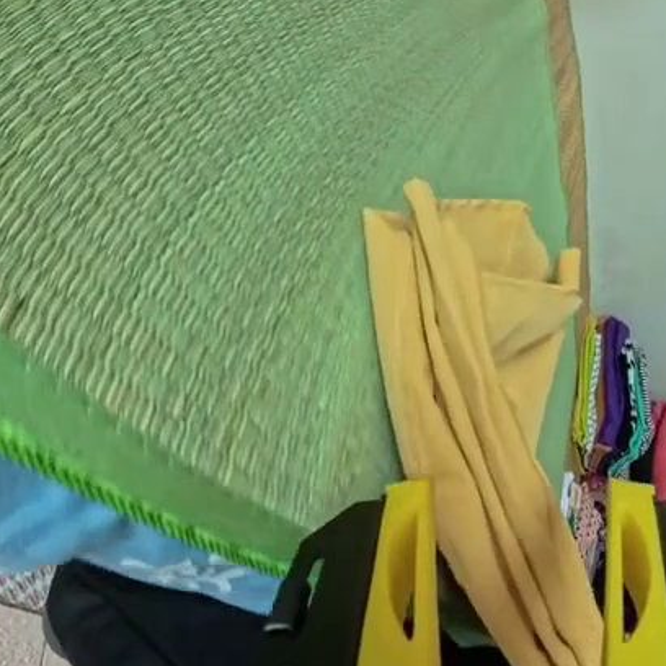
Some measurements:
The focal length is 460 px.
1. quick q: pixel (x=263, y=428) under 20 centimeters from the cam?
yes
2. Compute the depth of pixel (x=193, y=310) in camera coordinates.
about 11.1 centimeters
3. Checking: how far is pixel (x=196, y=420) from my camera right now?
about 10.8 centimeters
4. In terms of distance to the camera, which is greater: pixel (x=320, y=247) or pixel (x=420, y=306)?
pixel (x=420, y=306)
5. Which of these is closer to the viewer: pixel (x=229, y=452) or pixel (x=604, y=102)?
pixel (x=229, y=452)
